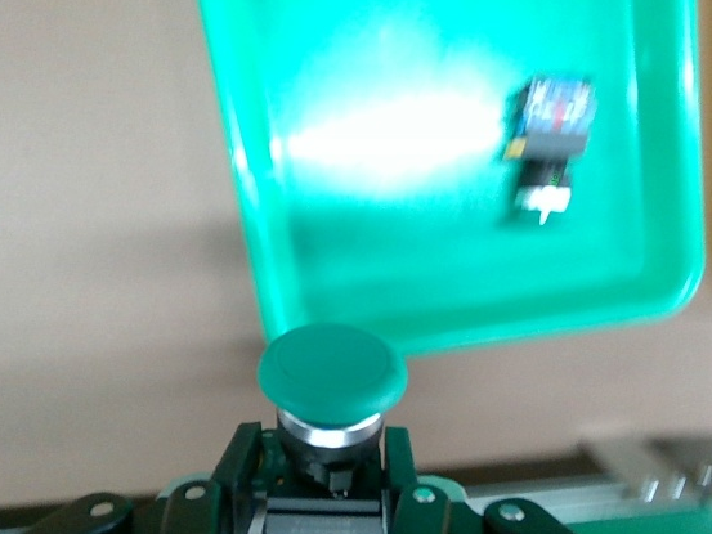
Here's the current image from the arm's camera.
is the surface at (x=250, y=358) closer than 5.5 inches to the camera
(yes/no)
No.
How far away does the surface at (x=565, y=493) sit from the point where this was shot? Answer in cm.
About 27 centimetres.
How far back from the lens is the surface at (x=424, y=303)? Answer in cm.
About 31 centimetres.
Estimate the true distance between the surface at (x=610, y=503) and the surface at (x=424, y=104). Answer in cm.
About 24 centimetres.
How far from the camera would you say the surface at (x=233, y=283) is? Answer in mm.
About 308 millimetres.
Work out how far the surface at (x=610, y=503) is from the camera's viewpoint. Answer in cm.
About 26 centimetres.
